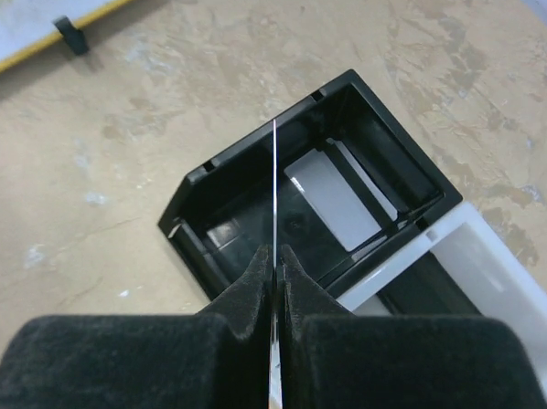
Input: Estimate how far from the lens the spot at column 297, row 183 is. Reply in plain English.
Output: From the lens, the spot at column 297, row 183 is about 31.4 centimeters away.
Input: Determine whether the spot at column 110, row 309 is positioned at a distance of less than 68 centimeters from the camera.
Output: yep
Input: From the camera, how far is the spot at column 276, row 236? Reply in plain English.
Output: The spot at column 276, row 236 is at a depth of 30.1 centimeters.
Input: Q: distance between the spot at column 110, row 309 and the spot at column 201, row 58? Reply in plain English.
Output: The actual distance between the spot at column 110, row 309 and the spot at column 201, row 58 is close to 24.0 centimeters.
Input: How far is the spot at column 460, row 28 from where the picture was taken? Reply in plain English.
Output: Along the camera's viewing axis, the spot at column 460, row 28 is 35.7 centimeters out.
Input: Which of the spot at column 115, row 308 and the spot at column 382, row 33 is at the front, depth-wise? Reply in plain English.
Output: Out of the spot at column 115, row 308 and the spot at column 382, row 33, closest to the camera is the spot at column 115, row 308.
